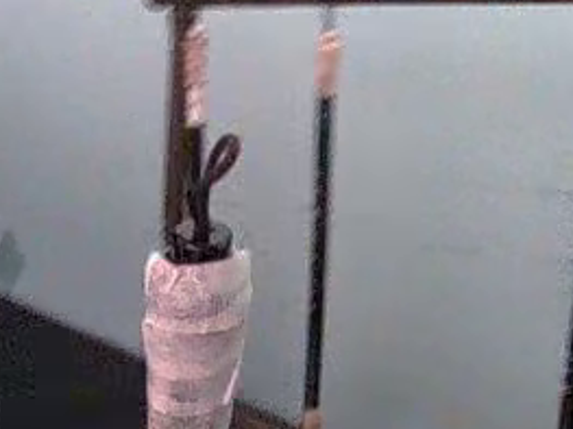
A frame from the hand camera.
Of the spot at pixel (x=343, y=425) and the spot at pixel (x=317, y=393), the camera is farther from the spot at pixel (x=343, y=425).
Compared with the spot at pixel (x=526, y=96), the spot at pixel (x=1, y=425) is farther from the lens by 13.8 cm.
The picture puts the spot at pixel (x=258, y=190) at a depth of 69.3 cm.
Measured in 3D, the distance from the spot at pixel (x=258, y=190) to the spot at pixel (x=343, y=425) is 19.5 cm.
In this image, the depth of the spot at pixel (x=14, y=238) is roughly 95.5 cm.
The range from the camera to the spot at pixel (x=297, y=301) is 68.6 cm.
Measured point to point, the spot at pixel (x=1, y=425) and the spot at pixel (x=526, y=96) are 46.6 cm apart.
